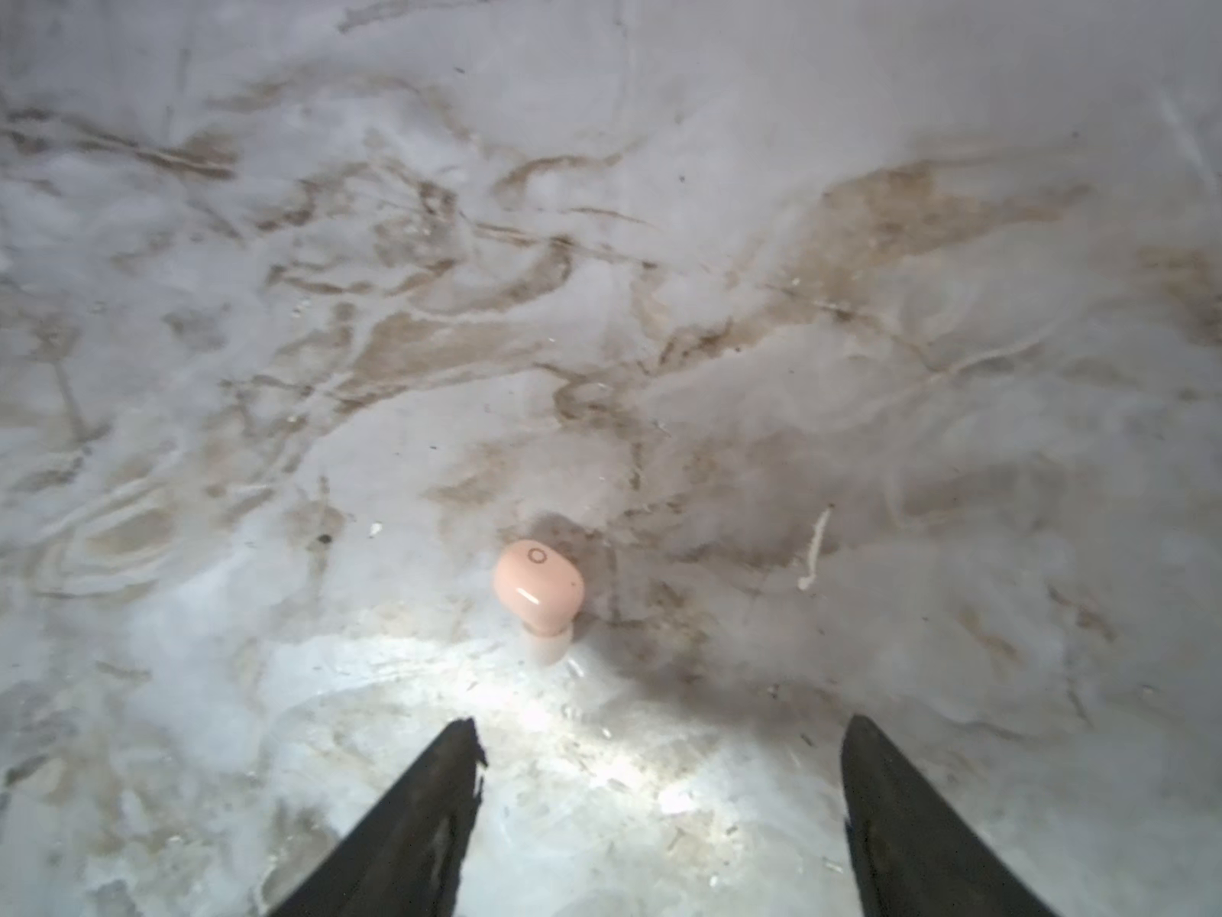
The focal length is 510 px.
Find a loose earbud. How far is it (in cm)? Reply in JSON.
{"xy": [537, 587], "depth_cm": 12.3}
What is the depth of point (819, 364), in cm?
11.9
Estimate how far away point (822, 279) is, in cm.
11.9
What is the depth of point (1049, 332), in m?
0.113
